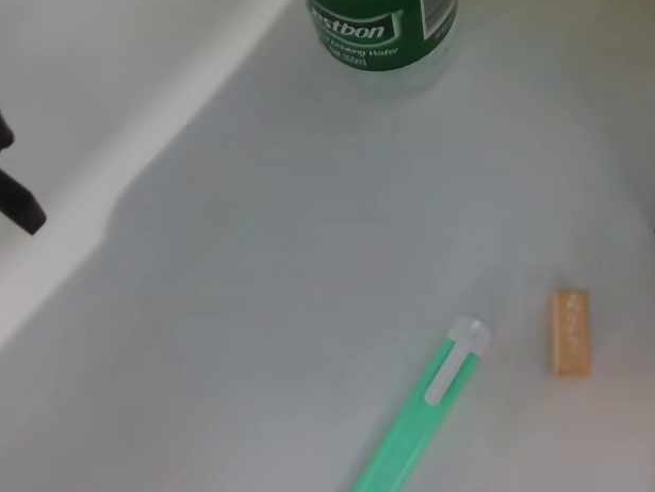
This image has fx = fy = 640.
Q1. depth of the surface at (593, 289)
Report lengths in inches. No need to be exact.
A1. 10 in

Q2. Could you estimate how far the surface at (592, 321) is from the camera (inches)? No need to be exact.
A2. 10 in

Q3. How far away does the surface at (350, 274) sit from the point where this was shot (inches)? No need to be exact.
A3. 11 in

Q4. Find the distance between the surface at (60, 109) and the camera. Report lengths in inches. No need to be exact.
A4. 13 in

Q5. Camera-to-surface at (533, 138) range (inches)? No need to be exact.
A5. 11 in

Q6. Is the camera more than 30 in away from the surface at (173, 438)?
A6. no

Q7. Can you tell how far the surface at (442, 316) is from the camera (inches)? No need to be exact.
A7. 10 in

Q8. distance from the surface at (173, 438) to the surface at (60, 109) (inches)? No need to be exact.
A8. 7 in

